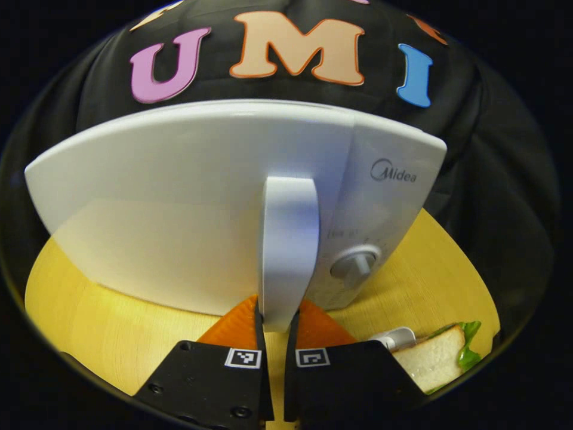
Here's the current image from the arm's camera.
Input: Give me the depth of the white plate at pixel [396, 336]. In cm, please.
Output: 16.7 centimetres
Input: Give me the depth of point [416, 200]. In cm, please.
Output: 9.7 centimetres
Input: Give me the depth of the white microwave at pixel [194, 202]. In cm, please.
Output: 8.3 centimetres
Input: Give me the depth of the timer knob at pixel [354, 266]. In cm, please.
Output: 12.2 centimetres
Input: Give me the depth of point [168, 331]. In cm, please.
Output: 15.9 centimetres
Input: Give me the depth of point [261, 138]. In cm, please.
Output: 6.7 centimetres
